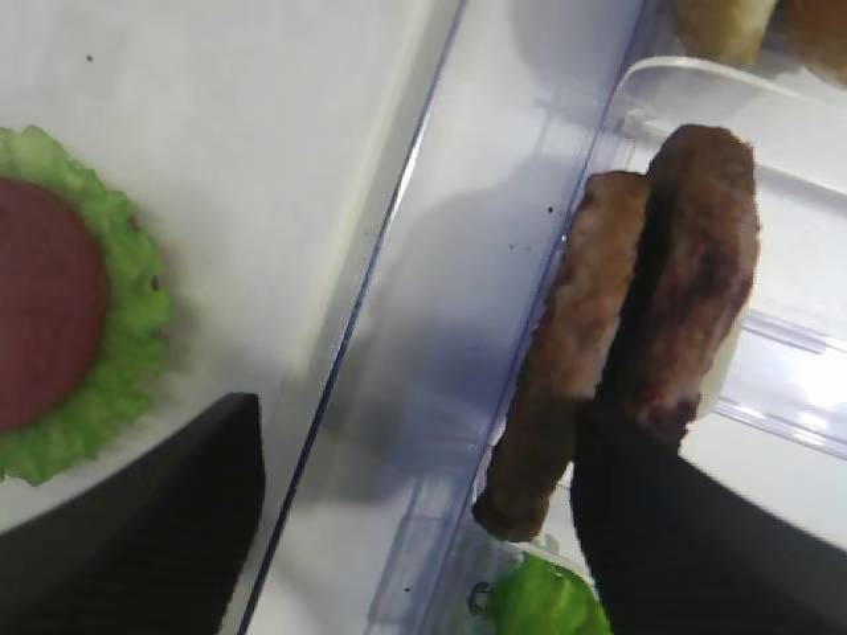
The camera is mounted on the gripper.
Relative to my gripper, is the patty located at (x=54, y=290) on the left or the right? left
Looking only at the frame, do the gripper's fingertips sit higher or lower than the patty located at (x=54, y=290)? lower
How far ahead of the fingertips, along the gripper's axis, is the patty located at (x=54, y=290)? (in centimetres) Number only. 8.6
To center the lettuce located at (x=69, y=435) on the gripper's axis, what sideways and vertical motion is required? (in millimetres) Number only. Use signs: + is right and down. [-115, 51]
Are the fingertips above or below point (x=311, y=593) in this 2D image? above
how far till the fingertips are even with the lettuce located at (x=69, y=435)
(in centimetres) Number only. 7.5
